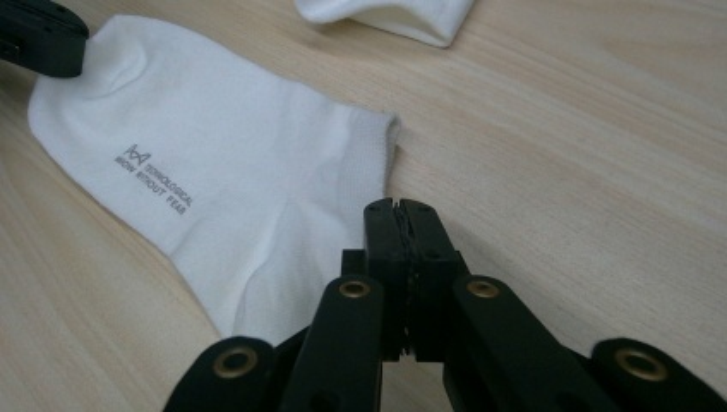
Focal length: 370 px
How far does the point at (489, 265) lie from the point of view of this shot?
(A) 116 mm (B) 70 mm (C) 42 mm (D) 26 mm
A

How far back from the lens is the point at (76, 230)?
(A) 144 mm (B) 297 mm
A

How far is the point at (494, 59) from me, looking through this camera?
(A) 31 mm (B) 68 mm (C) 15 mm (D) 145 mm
D

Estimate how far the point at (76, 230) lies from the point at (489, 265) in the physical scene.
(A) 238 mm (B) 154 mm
B

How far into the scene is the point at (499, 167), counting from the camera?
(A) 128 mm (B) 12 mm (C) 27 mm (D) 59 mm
A

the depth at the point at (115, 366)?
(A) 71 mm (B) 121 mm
B

